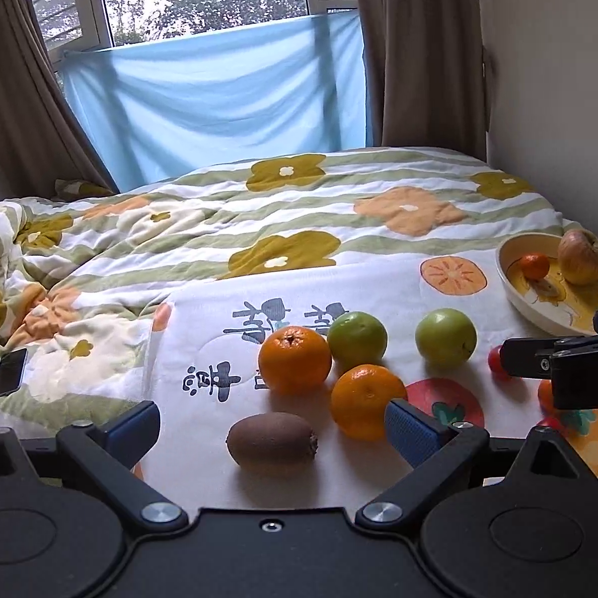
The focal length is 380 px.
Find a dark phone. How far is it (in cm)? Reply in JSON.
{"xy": [9, 373], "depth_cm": 64.5}
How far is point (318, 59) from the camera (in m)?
1.293
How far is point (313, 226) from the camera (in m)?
0.886
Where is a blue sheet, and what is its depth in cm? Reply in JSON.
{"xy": [218, 101], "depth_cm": 138.5}
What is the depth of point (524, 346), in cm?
14.7
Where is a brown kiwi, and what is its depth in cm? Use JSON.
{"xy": [272, 444], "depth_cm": 24.5}
